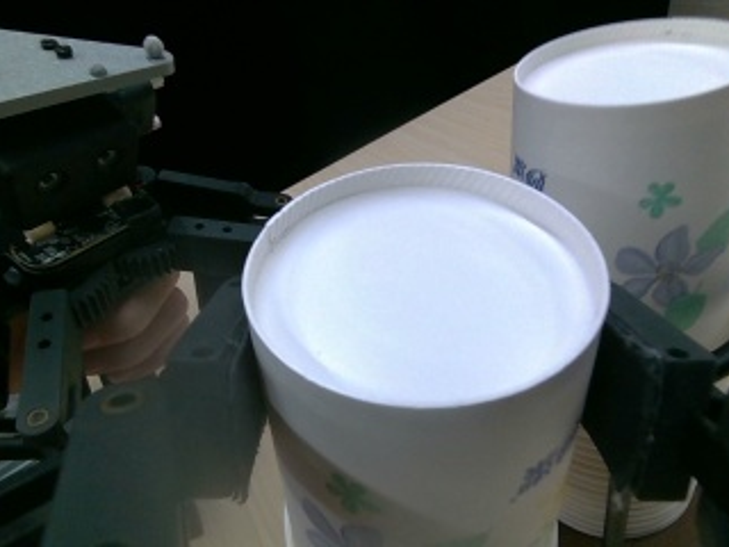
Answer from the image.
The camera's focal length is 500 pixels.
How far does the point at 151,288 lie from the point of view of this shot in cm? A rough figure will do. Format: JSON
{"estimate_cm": 18}

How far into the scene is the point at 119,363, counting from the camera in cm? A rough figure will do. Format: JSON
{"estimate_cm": 19}

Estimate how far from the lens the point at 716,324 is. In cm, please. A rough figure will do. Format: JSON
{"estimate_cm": 13}

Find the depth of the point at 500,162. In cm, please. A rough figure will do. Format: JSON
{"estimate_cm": 44}

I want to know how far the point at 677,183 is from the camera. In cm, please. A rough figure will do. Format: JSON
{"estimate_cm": 11}

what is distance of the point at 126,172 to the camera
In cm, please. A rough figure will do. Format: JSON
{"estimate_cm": 17}

